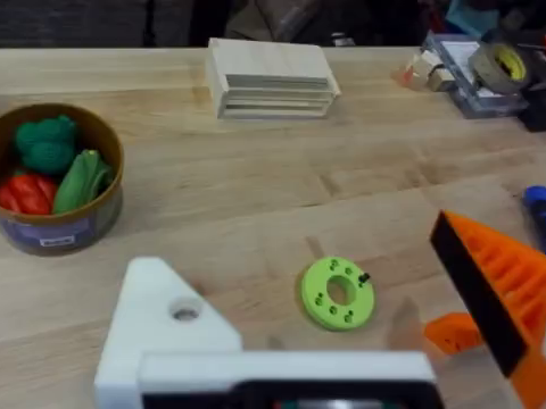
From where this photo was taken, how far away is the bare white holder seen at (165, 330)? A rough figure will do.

10 centimetres

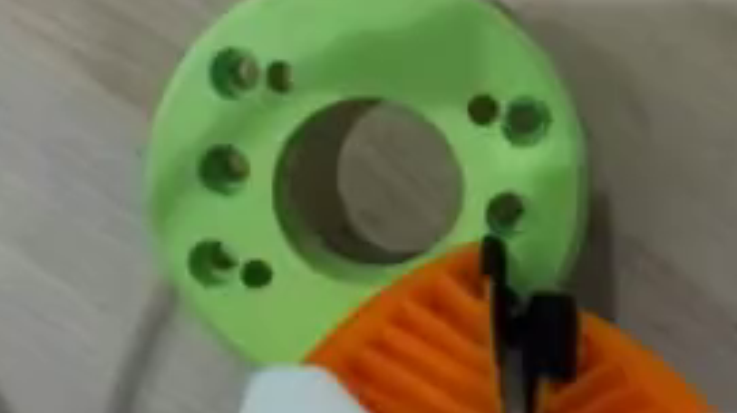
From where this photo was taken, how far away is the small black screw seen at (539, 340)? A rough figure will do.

18 centimetres

